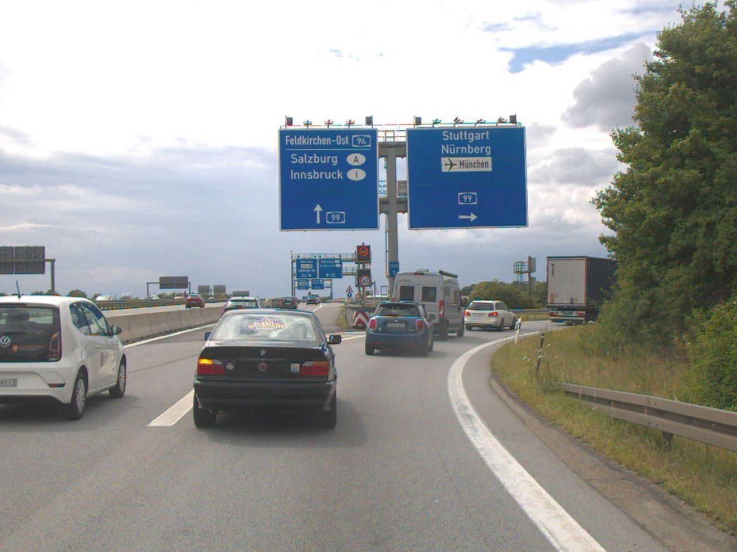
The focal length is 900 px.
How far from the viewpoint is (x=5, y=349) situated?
31.1ft

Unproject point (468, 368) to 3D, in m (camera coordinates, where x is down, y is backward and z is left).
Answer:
(1.96, -20.04, -2.22)

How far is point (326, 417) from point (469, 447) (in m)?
1.76

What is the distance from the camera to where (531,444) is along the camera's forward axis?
9.44m

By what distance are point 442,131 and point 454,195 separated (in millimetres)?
3648

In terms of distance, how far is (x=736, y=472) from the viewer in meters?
7.58

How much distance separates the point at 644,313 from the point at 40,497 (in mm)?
19109

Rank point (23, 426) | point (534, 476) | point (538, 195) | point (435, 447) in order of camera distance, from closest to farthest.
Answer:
point (534, 476) → point (435, 447) → point (23, 426) → point (538, 195)

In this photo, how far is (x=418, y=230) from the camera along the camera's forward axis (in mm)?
52445

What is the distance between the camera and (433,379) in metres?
17.1

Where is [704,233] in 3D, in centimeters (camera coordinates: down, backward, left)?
(-99, -2220, -820)

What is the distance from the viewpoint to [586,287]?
5419cm

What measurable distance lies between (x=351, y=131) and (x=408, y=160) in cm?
368

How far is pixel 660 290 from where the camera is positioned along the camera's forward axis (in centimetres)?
2136

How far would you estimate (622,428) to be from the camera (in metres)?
9.80

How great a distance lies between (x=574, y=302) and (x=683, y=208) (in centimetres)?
3202

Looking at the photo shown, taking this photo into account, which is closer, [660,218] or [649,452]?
[649,452]

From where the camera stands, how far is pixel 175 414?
1149 cm

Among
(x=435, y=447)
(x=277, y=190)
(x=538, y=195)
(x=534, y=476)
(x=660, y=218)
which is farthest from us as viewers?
(x=538, y=195)

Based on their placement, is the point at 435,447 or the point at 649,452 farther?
the point at 435,447

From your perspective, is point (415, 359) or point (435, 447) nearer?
point (435, 447)

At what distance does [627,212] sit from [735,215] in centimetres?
340

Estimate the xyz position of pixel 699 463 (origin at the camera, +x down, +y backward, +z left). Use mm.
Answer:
(1514, -7670, -2804)
